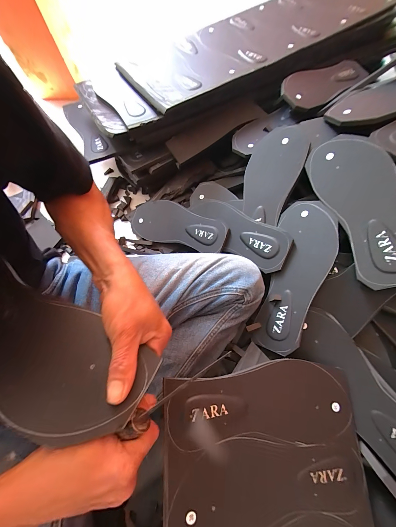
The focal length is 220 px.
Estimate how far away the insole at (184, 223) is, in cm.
49.8
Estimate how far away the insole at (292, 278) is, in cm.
36.2
